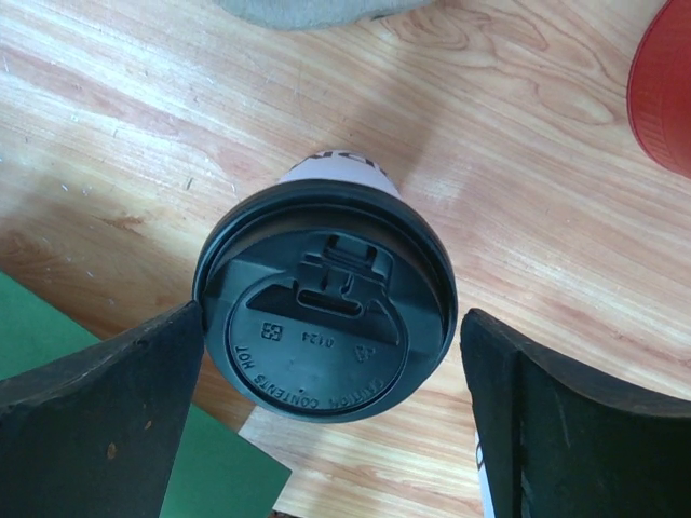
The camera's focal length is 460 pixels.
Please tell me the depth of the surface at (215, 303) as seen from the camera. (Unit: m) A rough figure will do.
0.14 m

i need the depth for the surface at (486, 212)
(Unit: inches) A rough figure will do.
10 in

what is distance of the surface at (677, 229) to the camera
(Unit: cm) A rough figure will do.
26 cm

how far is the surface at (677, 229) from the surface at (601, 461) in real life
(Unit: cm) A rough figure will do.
25 cm

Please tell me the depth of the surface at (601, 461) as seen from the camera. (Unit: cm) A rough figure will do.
6 cm

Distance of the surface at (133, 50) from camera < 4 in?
No

